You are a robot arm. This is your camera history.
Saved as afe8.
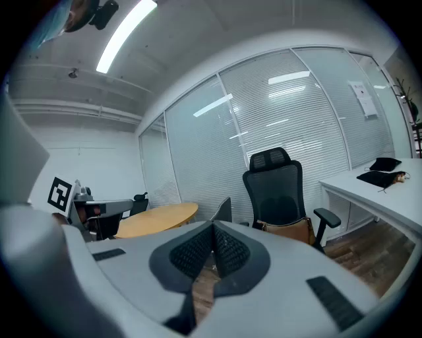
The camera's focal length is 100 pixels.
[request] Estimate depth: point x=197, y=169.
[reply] Roughly 132 centimeters.
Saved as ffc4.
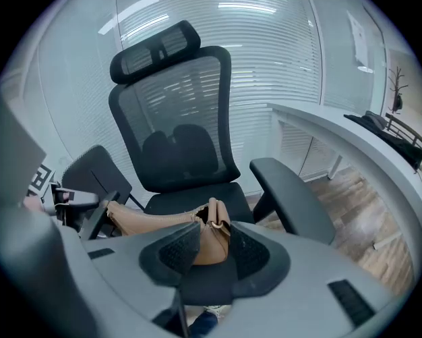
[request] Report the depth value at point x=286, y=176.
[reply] Roughly 19 centimeters.
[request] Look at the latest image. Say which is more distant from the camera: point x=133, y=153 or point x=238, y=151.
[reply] Point x=238, y=151.
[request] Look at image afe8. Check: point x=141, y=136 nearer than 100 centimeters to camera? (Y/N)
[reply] N.
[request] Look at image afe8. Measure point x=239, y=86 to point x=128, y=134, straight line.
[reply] Roughly 269 centimeters.
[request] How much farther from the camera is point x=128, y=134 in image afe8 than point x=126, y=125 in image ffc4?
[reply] 167 centimeters.
